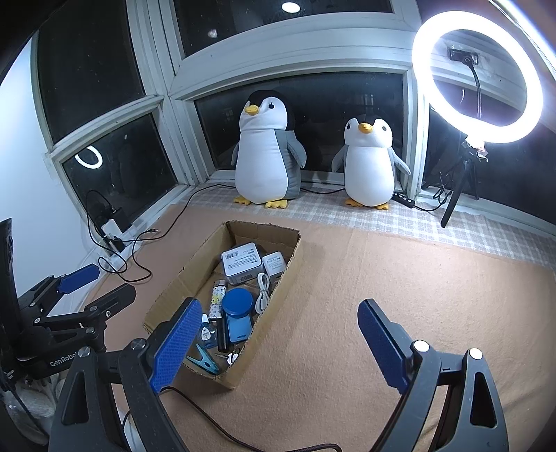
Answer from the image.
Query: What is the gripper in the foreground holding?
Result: It isn't holding anything; its jaws are open and empty.
Query: Is the distance from the camera to the spot near (242, 265) smaller than the distance from the camera to the blue clip near (205, 362)?
Result: no
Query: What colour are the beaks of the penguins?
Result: yellow-orange
Query: What's the camera's distance to the round blue case near (237, 301)? I need it in millimetres. No need to be exact. Use a full sentence.
Result: The round blue case near (237, 301) has a depth from the camera of 320 mm.
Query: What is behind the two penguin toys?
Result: dark windows with white frames
Query: how far is pixel (345, 314) from the round blue case near (237, 301) in real life
I need it in millimetres. No need to be exact. Use a full sentence.
Result: The direct distance between the round blue case near (237, 301) and pixel (345, 314) works out to 166 mm.
